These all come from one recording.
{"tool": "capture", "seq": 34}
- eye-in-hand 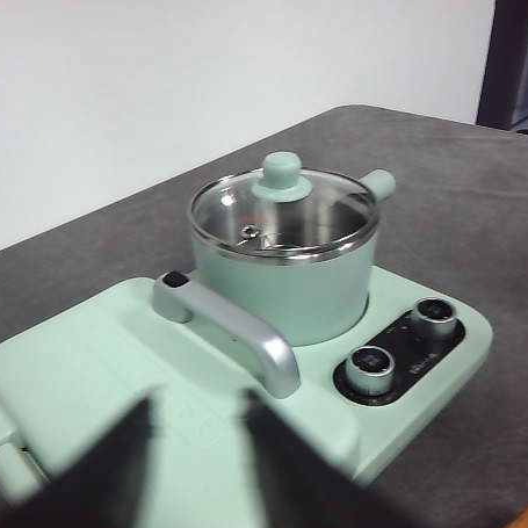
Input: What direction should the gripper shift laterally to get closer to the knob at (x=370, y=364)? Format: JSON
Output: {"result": "right"}
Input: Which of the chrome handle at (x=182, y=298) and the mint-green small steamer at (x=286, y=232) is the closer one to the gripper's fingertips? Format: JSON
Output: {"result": "chrome handle"}
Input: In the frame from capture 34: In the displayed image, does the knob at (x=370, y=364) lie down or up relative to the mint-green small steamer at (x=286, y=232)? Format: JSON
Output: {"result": "down"}
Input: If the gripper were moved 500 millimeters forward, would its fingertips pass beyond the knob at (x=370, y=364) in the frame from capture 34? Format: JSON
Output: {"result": true}
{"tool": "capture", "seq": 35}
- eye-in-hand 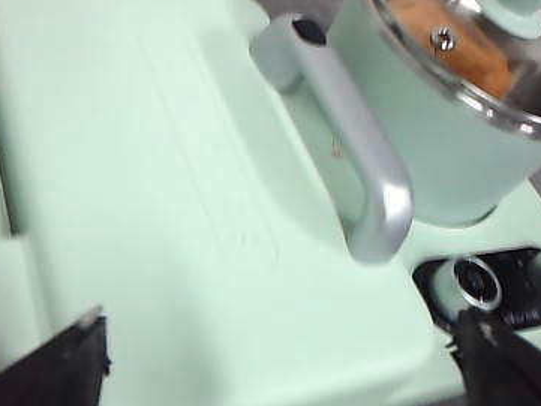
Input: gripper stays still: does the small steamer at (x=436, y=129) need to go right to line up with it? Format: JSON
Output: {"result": false}
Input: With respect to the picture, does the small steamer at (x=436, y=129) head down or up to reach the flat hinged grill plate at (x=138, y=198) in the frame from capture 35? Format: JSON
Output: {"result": "down"}
